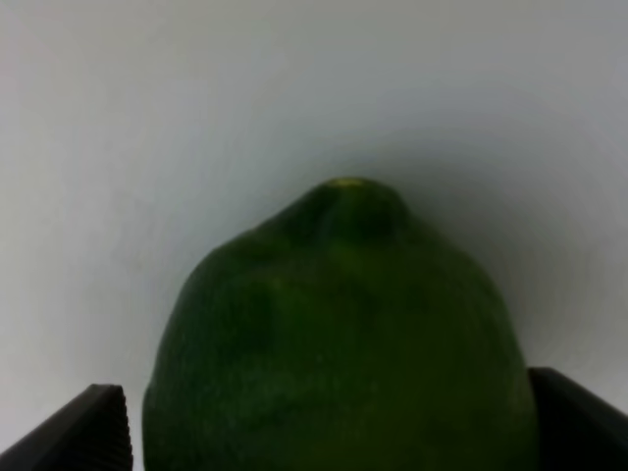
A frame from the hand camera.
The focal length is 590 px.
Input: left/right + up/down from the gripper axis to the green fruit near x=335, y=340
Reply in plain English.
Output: 0.001 m left and 0.028 m up in the gripper's own frame.
